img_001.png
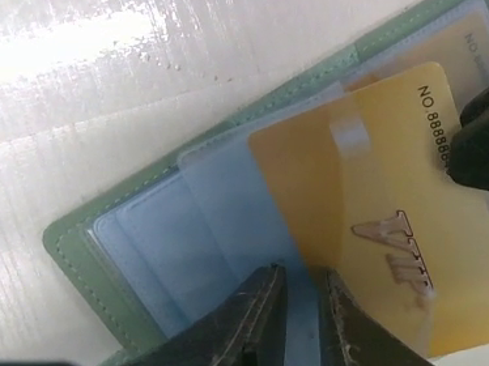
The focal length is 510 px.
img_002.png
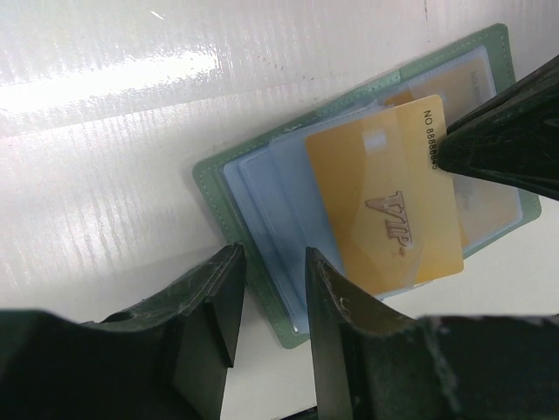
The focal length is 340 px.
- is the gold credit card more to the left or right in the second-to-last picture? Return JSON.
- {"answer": "right"}
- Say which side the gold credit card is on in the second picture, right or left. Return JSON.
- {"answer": "right"}
